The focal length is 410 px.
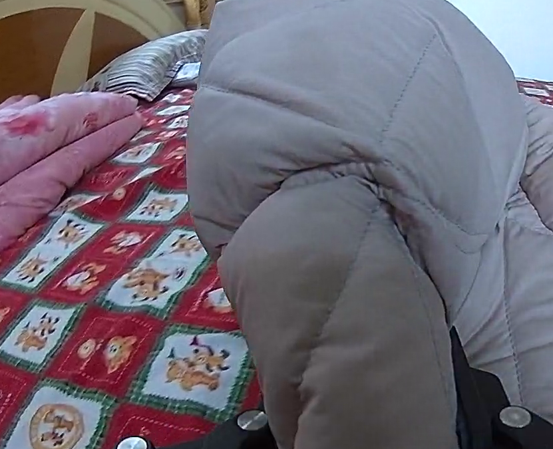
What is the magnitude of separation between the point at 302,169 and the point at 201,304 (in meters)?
0.311

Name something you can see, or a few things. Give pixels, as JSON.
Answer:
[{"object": "pale beige quilted puffer coat", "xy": [375, 149]}]

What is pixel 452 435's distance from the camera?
0.064 m

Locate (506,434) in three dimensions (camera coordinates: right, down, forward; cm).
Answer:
(4.1, 4.1, 6.1)

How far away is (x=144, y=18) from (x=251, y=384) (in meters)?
1.571

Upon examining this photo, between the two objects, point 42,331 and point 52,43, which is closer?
point 42,331

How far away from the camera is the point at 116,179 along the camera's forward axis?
0.657m

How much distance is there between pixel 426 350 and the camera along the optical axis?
7.2cm

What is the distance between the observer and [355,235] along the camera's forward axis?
8.1cm

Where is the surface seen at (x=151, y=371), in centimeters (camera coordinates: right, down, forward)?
(-10.7, 11.6, 31.1)

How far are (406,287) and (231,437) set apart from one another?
0.047 m

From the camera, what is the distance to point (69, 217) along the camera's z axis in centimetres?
54.5

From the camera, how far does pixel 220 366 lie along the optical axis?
313 mm

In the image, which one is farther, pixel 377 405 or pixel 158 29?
pixel 158 29

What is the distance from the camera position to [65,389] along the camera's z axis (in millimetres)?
295

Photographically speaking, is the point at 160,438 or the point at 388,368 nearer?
the point at 388,368

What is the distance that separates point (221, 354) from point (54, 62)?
3.982 feet

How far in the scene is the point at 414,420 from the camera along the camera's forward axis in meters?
0.065
